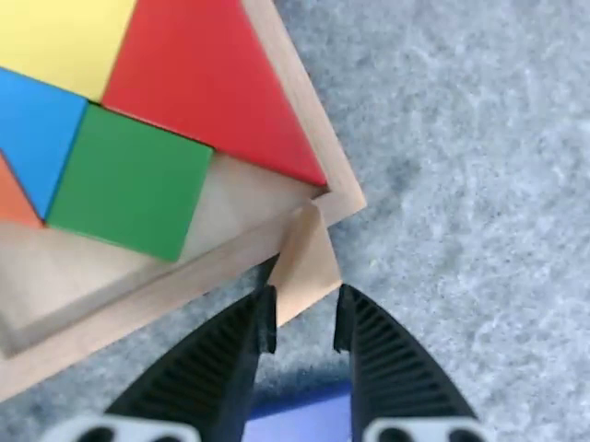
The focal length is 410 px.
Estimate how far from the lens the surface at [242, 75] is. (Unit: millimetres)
123 millimetres

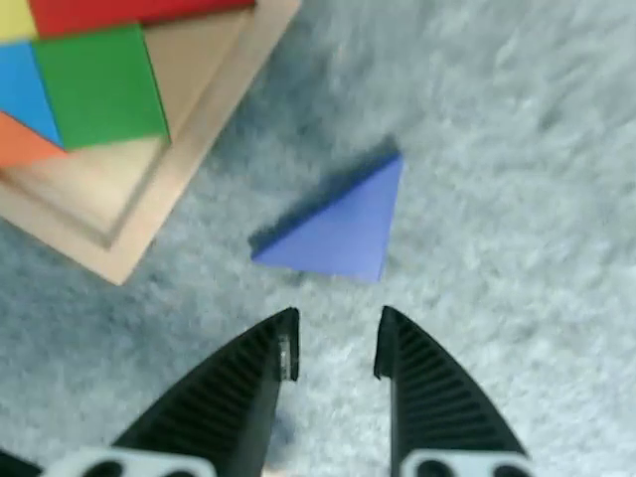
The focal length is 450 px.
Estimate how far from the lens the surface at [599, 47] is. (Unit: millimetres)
150 millimetres

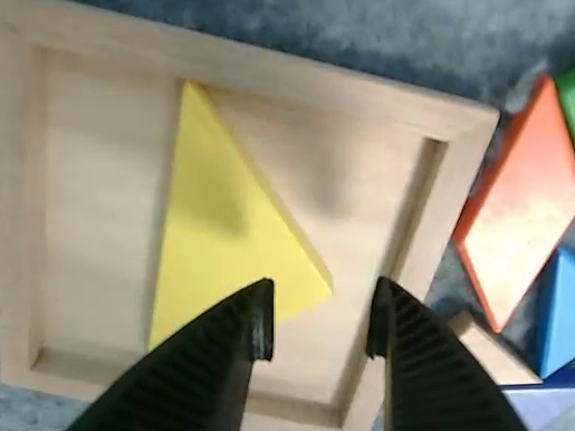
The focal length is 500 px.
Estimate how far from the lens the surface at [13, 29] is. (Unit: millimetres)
116 millimetres

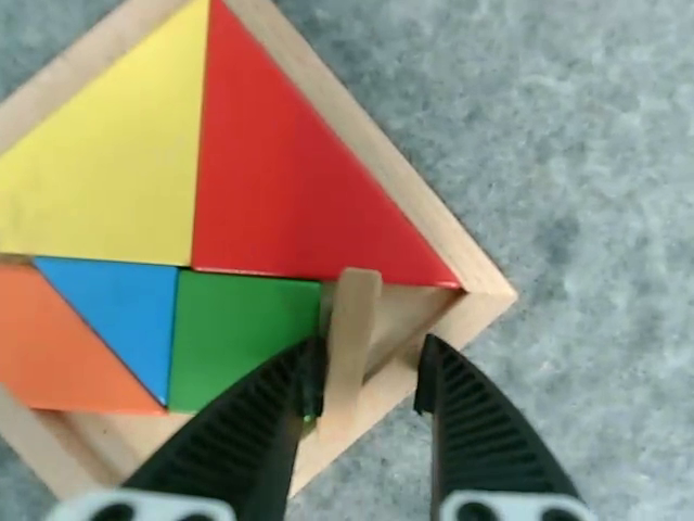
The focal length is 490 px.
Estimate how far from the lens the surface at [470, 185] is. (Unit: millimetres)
135 millimetres

